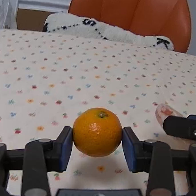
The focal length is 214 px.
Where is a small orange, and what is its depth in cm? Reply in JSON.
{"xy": [98, 131], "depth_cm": 13.9}
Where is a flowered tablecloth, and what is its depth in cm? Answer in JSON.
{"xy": [49, 76], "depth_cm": 31.8}
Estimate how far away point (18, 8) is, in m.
1.463
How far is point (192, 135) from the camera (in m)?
0.152
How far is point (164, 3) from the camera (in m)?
0.760
